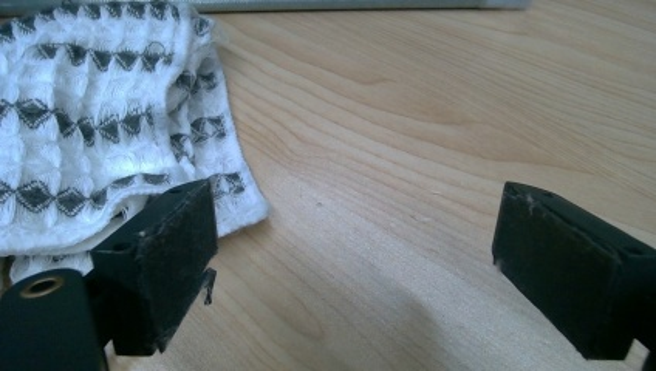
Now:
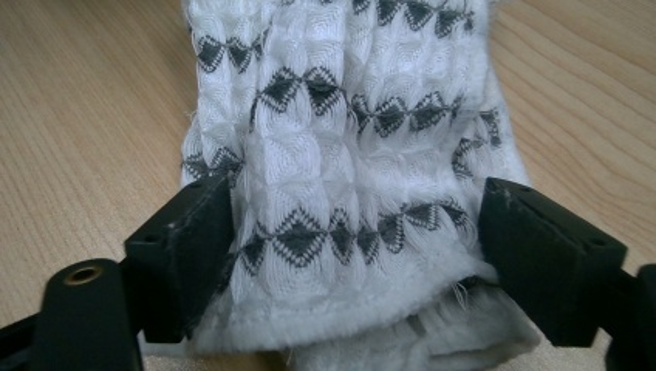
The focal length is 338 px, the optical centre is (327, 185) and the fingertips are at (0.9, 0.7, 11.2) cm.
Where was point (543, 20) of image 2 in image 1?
[273, 52]
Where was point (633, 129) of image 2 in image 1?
[322, 112]
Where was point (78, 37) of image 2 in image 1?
out of view
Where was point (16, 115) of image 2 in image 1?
out of view
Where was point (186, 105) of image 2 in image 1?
out of view
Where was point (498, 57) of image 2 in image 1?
[236, 81]
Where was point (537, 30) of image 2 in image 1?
[267, 58]
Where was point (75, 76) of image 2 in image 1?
out of view
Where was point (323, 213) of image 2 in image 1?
[14, 180]
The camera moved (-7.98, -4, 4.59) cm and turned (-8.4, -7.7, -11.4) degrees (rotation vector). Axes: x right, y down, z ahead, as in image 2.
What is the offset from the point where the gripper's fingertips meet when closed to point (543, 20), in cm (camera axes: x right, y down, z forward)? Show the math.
Match in image 1: (273, 52)
Lens distortion: small
Without the rotation = (273, 52) rotated by (8.4, 7.7, 11.4) degrees = (351, -12)
Disparity in x = 351 - 543 = -192 px
Pixels from centre = 351 - 327 = 24 px
Depth = (focal length * move right - pixels from centre * move ahead) / disparity = (338 * (-7.98) - 24 * 4.59) / (-192) = (-2697.24 - 110.16) / (-192) = -2807.4 / (-192) = 14.6 cm
Right of the camera ≈ 9.5 cm
Down from the camera ≈ -7.2 cm
From the fingertips = (right, down, depth) - fingertips = (9.5, -7.2, 14.6) - (0.9, 0.7, 11.2) = (8.6, -7.9, 3.4) cm
Would closing now pinch that exact spot? no
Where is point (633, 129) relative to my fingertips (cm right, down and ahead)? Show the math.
Match in image 1: (322, 112)
Lens distortion: small
Without the rotation = (322, 112) rotated by (8.4, 7.7, 11.4) degrees = (389, 62)
Disparity in x = 389 - 633 = -244 px
Pixels from centre = 389 - 327 = 62 px
Depth = (focal length * move right - pixels from centre * move ahead) / disparity = (338 * (-7.98) - 62 * 4.59) / (-244) = (-2697.24 - 284.58) / (-244) = -2981.82 / (-244) = 12.2 cm
Right of the camera ≈ 11.2 cm
Down from the camera ≈ -2.1 cm
From the fingertips = (right, down, depth) - fingertips = (11.2, -2.1, 12.2) - (0.9, 0.7, 11.2) = (10.3, -2.8, 1.0) cm
Would closing now pinch that exact spot? no
